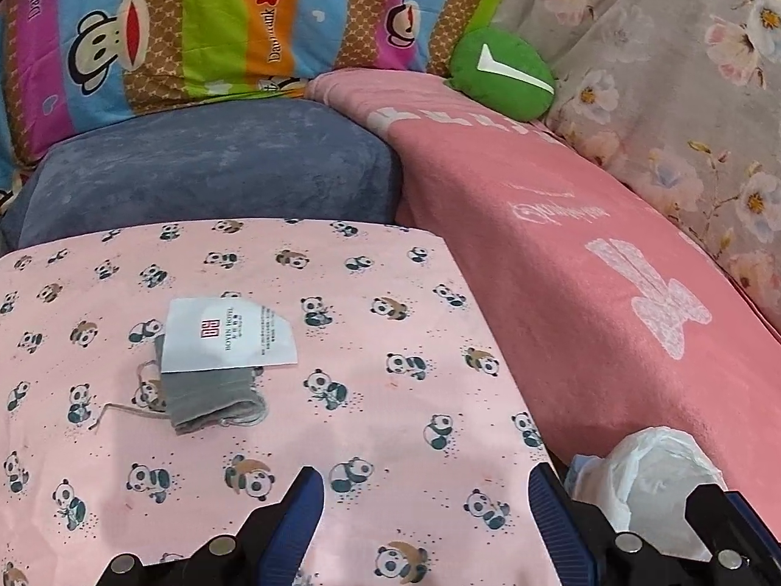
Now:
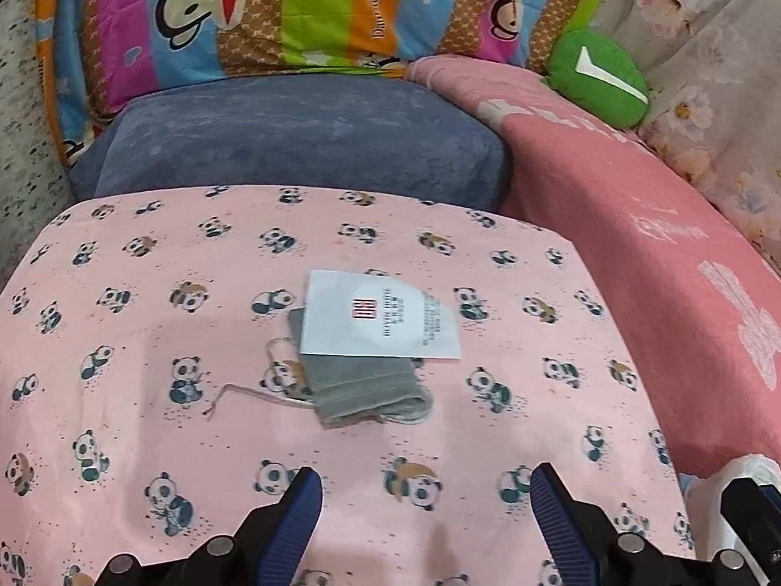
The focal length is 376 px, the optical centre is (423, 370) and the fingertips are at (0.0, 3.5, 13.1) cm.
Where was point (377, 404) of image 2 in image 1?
[212, 409]
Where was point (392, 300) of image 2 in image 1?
[233, 317]
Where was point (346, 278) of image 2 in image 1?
[198, 303]
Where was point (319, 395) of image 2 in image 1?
[170, 406]
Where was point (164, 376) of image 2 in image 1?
[64, 402]
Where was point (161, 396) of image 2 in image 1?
[62, 418]
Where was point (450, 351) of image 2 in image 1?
[287, 357]
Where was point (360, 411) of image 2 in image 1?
[199, 417]
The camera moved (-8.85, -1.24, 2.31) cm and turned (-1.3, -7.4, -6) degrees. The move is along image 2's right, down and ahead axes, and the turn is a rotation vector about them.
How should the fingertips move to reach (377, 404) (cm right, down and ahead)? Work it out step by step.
Same point in image 1: (212, 409)
Lens distortion: too large to triangulate
Depth ~ 22.3 cm
Right of the camera = (x - centre x) * depth / focal length = (377 - 423) * 22.3 / 376 = -2.7 cm
Down from the camera = (y - centre y) * depth / focal length = (404 - 370) * 22.3 / 376 = 2.0 cm
Offset = (right, down, depth) - fingertips = (-2.7, 2.0, 22.3) - (0.0, 3.5, 13.1) = (-2.7, -1.5, 9.2) cm
Is that point where the fingertips would close? no
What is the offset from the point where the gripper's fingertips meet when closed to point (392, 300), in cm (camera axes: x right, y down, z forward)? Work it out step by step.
Same point in image 1: (233, 317)
Lens distortion: too large to triangulate
Depth ~ 26.4 cm
Right of the camera = (x - centre x) * depth / focal length = (392 - 423) * 26.4 / 376 = -2.2 cm
Down from the camera = (y - centre y) * depth / focal length = (300 - 370) * 26.4 / 376 = -4.9 cm
Offset = (right, down, depth) - fingertips = (-2.2, -4.9, 26.4) - (0.0, 3.5, 13.1) = (-2.2, -8.4, 13.3) cm
Is that point where the fingertips would close? no
